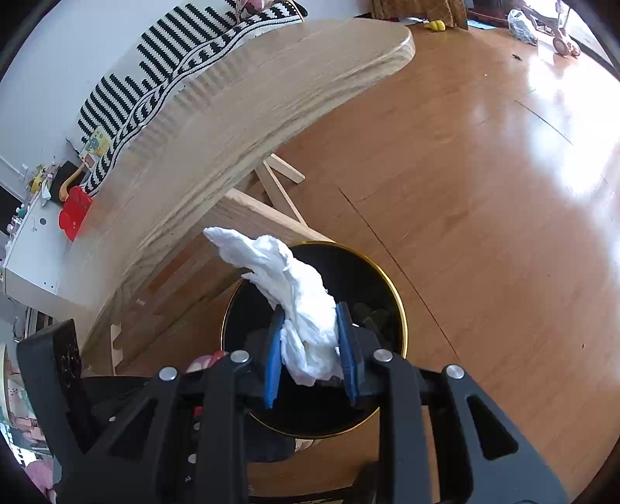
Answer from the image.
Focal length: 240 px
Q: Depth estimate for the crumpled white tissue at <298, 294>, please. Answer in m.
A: 0.110m.
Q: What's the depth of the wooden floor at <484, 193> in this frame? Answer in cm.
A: 53.9cm.
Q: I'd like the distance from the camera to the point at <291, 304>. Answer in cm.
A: 11.2cm.
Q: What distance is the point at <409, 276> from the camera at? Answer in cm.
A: 56.3cm.
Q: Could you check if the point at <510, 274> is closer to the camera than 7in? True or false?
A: False.
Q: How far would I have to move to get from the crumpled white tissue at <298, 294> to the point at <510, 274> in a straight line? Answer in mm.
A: 602mm.
